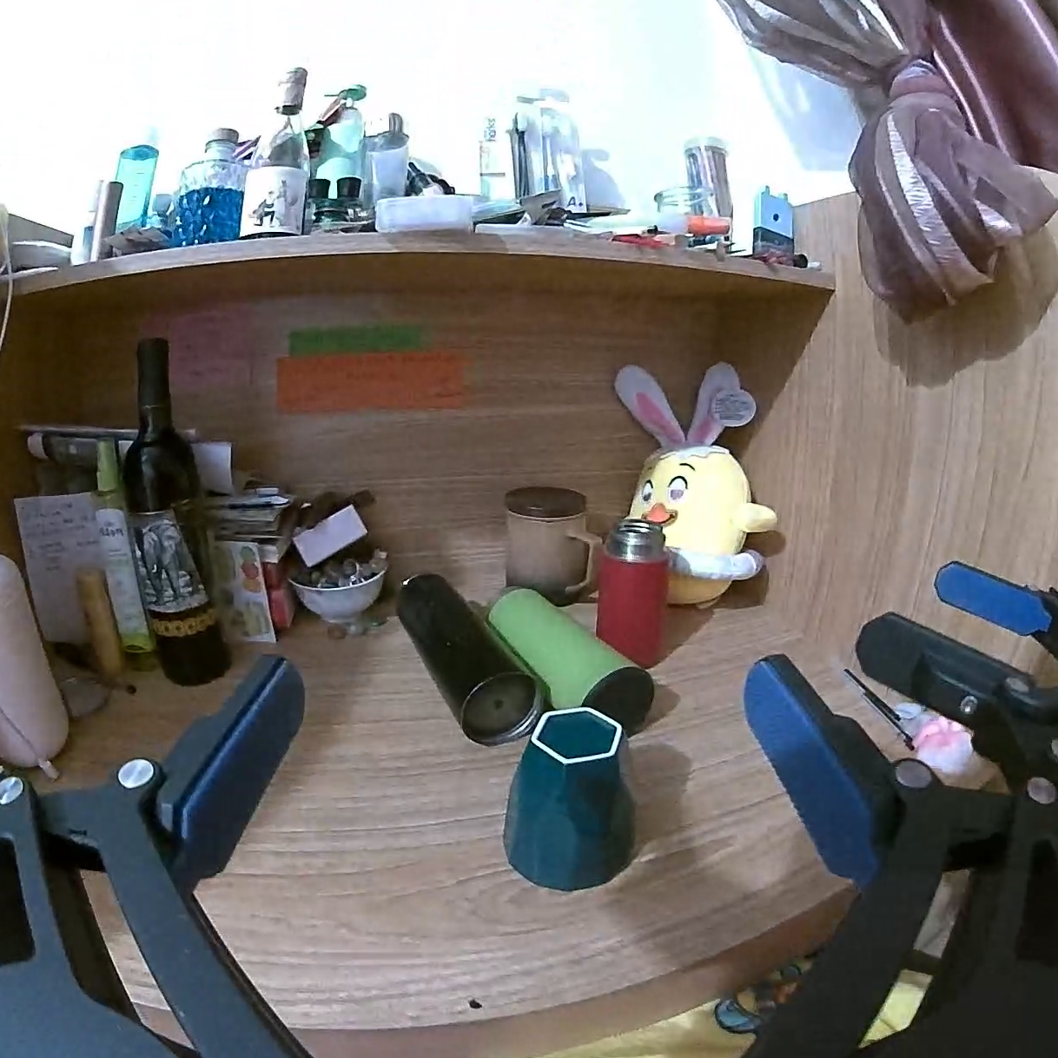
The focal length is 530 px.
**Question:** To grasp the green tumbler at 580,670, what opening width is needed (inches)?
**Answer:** Just about 2.2 inches.

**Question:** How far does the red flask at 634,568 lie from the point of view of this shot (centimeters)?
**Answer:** It's roughly 43.0 centimeters from the lens.

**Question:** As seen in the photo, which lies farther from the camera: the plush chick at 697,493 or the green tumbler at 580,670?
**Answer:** It would be the plush chick.

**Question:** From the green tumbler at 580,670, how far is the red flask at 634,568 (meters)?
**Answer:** About 0.108 meters apart.

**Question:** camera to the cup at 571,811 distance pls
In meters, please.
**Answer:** About 0.227 meters from the camera.

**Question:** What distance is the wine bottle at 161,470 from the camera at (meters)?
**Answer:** About 0.349 meters.

